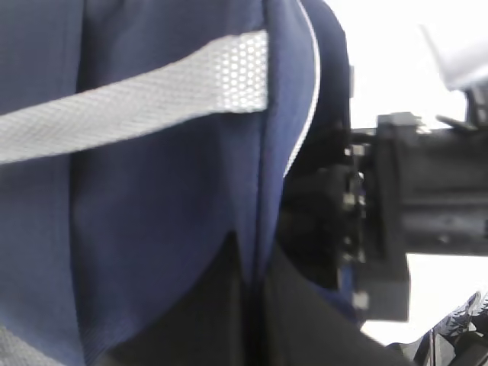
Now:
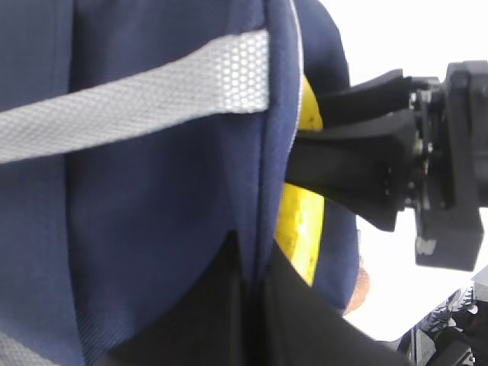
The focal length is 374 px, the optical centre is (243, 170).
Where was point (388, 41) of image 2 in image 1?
[400, 42]
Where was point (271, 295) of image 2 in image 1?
on the gripper
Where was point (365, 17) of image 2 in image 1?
[376, 18]
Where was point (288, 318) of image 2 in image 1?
on the gripper
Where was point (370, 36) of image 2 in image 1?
[381, 37]
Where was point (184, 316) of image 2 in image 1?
on the gripper
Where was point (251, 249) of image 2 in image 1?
on the gripper
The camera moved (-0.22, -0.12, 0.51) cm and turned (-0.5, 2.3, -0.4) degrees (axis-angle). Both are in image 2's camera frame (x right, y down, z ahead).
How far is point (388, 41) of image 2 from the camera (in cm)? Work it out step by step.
Same point in image 1: (400, 42)
Lens distortion: small
With the camera's turn undone = (400, 42) rotated by (0.5, -2.3, 0.4) degrees = (384, 41)
Parallax in x = 384 - 388 = -4 px, too small to triangulate
Estimated depth: about 41.9 cm
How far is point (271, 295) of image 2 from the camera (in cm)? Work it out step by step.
Same point in image 1: it moves with the camera, so can't triangulate
Estimated depth: about 8.1 cm
